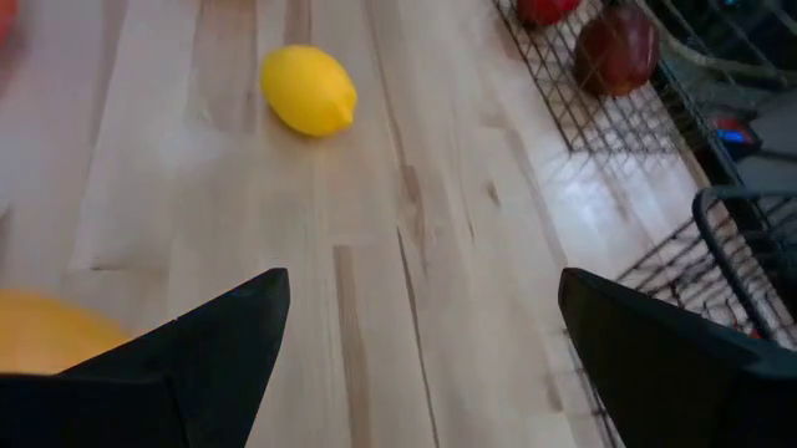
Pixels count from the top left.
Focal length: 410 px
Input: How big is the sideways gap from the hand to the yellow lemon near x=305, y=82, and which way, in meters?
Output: About 0.067 m to the left, I think.
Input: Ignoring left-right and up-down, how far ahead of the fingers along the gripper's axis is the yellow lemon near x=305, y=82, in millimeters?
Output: About 164 mm.
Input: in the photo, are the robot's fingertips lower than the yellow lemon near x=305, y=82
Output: Yes.
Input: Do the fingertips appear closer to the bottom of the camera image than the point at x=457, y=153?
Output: Yes.
